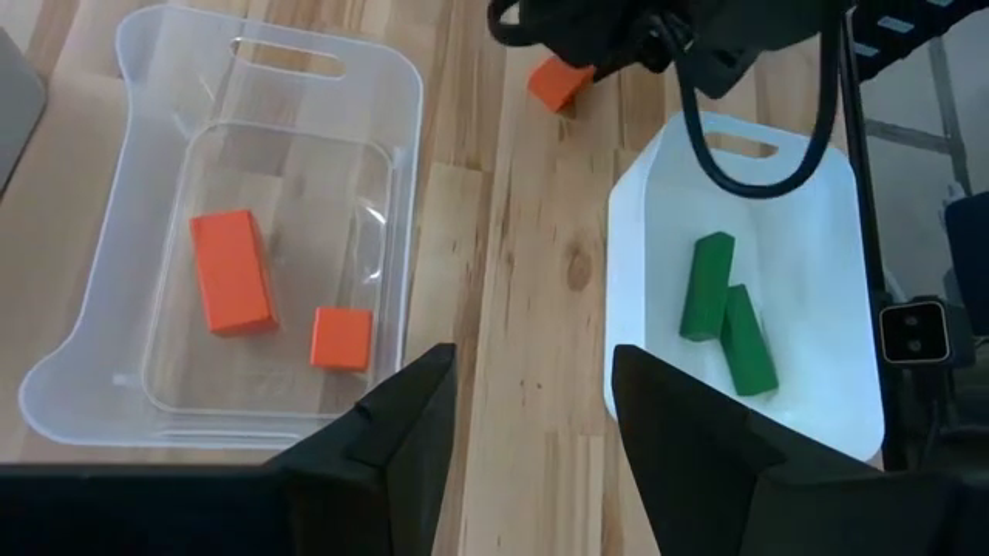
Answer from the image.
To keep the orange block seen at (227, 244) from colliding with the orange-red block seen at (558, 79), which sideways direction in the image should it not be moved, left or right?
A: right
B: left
A
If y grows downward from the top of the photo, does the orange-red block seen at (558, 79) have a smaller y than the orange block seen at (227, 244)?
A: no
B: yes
B
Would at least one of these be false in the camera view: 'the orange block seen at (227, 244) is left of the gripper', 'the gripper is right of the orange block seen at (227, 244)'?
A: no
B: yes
A
